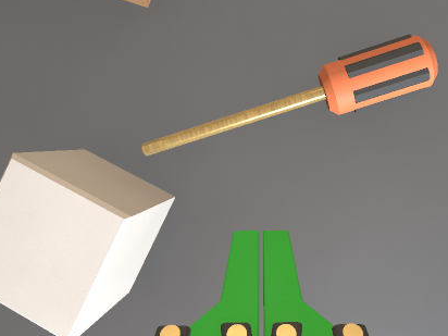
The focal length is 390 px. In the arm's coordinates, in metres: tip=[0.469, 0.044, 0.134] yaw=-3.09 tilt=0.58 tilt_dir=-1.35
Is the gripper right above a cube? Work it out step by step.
Cube: at (68, 237)
Spot straight below the gripper: (274, 211)
Offset right in the picture ≈ -0.067 m
Offset up in the picture ≈ -0.002 m
Picture right, in the arm's axes = (cos(yaw), sin(yaw)) = (cos(-3.09), sin(-3.09)) = (-0.999, -0.052)
Picture up, in the arm's axes = (-sin(yaw), cos(yaw)) = (0.052, -0.999)
Move = offset right × picture right + offset up × picture up = -0.067 × (-0.999, -0.052) + (-0.002) × (0.052, -0.999) = (0.067, 0.005) m
New position = tip + move = (0.469, 0.044) + (0.067, 0.005) = (0.536, 0.049) m
Length of the move = √(0.067² + 0.005²) = 0.067 m
Lined up (within 0.02 m)? 0.067 ≥ 0.02, so no
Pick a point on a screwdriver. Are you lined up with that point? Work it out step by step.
Screwdriver: at (340, 88)
Spot straight below the gripper: (274, 211)
Offset right in the picture ≈ 0.028 m
Offset up in the picture ≈ 0.052 m
Picture right, in the arm's axes = (cos(yaw), sin(yaw)) = (cos(-3.09), sin(-3.09)) = (-0.999, -0.052)
Picture up, in the arm's axes = (-sin(yaw), cos(yaw)) = (0.052, -0.999)
Move = offset right × picture right + offset up × picture up = 0.028 × (-0.999, -0.052) + 0.052 × (0.052, -0.999) = (-0.025, -0.053) m
New position = tip + move = (0.469, 0.044) + (-0.025, -0.053) = (0.444, -0.009) m
Length of the move = √((-0.025)² + (-0.053)²) = 0.059 m
Lined up (within 0.02 m)? 0.059 ≥ 0.02, so no
